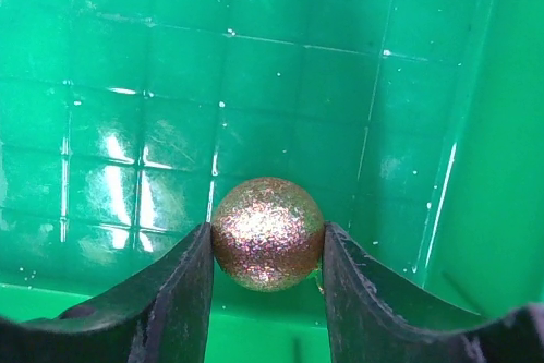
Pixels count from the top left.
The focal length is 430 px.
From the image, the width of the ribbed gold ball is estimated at three centimetres.
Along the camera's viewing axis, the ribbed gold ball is thirteen centimetres out.
